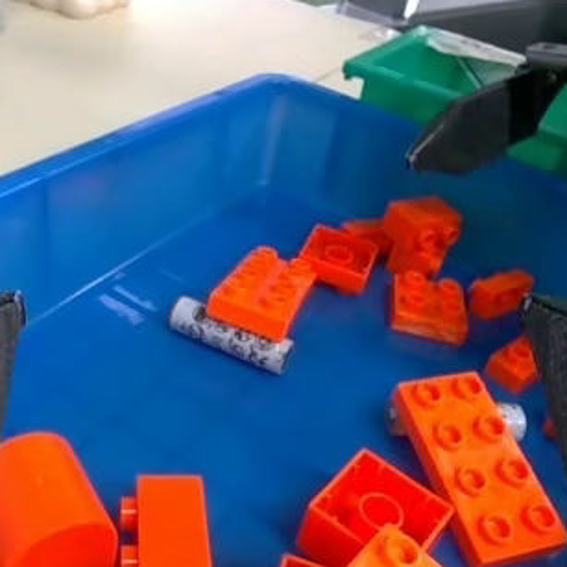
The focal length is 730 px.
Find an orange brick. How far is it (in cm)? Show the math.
Position in the image: (508, 521)
Edge pixels: (433, 378), (523, 558)
Apparent span = √((523 - 433)² + (558 - 378)²) = 201 px
True span ≈ 6.0 cm
Distance from the camera = focal length × true span / apparent span = 730 × 6.0 / 201 = 21.8 cm
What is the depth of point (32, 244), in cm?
25.6
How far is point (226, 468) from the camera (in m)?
0.231
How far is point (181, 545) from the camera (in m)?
0.190
